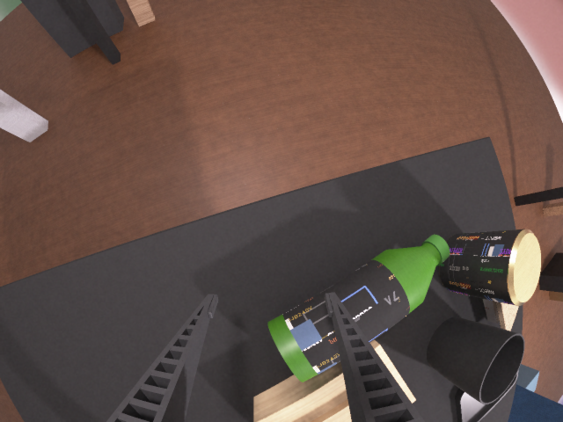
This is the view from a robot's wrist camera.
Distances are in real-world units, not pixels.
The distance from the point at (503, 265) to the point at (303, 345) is 7.3 inches.
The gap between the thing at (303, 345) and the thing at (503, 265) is 0.7 inches.
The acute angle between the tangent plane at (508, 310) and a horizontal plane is 17 degrees.
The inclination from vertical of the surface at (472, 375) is 1 degree.
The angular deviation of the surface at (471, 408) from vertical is 90 degrees.
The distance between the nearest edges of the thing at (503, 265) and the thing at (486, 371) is 1.3 inches.
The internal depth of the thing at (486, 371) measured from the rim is 3.8 inches.
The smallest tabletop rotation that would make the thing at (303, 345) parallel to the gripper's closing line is 28 degrees.
